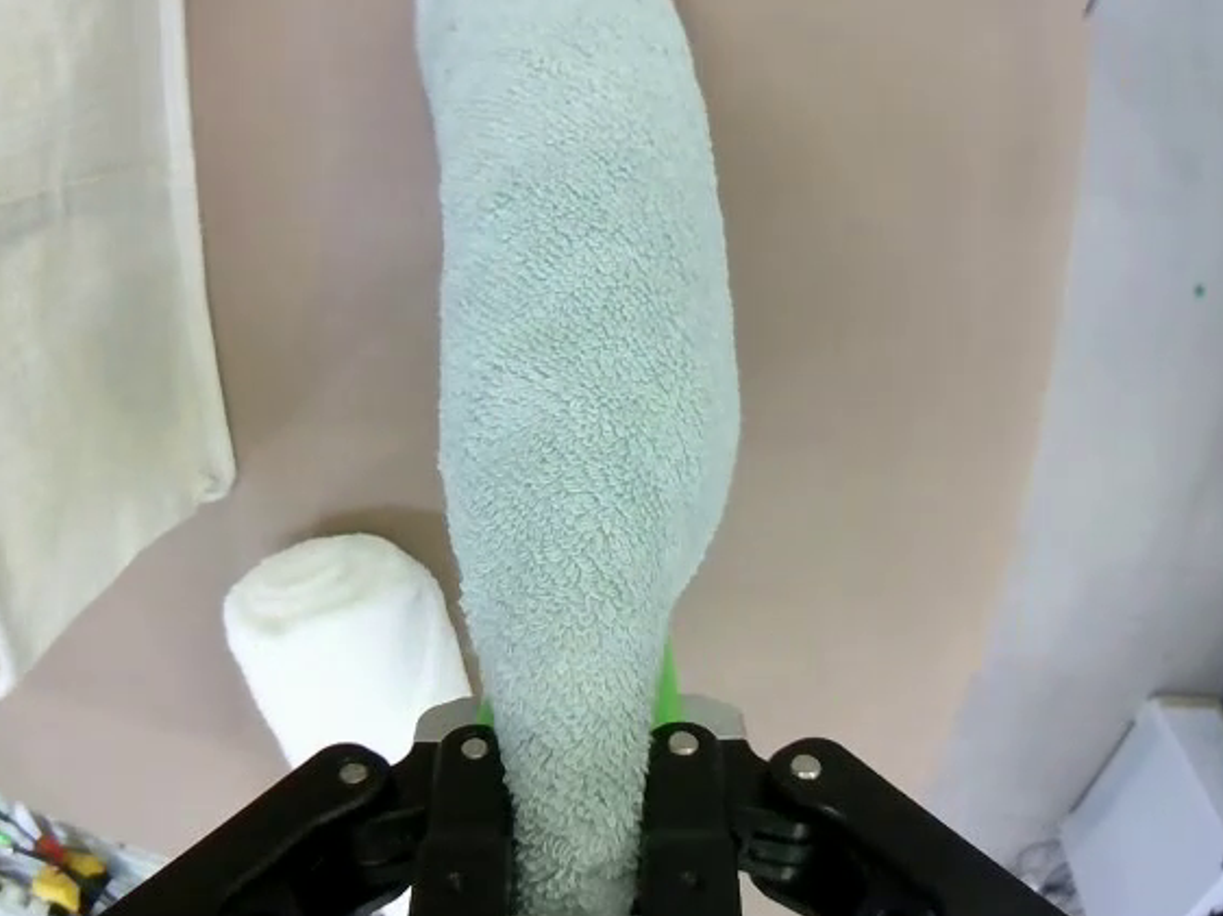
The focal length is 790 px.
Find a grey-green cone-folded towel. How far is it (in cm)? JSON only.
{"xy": [577, 340], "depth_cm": 12.6}
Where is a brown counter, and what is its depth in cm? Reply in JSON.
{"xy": [867, 340], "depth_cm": 26.3}
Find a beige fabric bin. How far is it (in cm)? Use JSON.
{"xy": [53, 296], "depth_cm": 20.3}
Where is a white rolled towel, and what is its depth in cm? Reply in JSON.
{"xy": [344, 645], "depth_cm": 26.7}
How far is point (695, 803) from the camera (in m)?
0.092
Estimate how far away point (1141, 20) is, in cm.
87.7
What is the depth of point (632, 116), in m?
0.146
